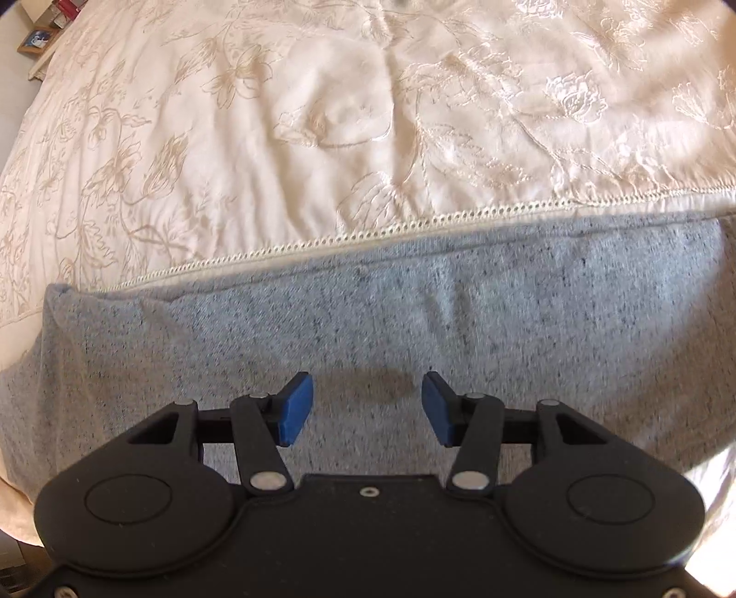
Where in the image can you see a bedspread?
(321, 137)

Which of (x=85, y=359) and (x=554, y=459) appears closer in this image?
(x=554, y=459)

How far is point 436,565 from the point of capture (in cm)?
4.0

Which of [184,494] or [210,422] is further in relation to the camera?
[210,422]

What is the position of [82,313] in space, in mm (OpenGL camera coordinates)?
(-245, -8, -206)

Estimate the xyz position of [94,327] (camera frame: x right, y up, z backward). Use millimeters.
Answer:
(-224, -19, -203)

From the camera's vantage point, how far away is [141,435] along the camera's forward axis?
0.234ft

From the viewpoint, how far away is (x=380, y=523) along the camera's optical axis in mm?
50

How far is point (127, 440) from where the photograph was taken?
65mm

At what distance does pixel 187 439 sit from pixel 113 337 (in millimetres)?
196

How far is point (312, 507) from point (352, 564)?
1.5 cm

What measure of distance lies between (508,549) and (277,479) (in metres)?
0.05

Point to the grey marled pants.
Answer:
[368, 331]

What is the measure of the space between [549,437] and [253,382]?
151 mm

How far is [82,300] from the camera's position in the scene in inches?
8.10

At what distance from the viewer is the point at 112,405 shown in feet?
0.64

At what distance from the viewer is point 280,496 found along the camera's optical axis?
5.6 centimetres

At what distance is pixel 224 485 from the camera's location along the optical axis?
0.06m

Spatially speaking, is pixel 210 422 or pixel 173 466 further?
pixel 210 422
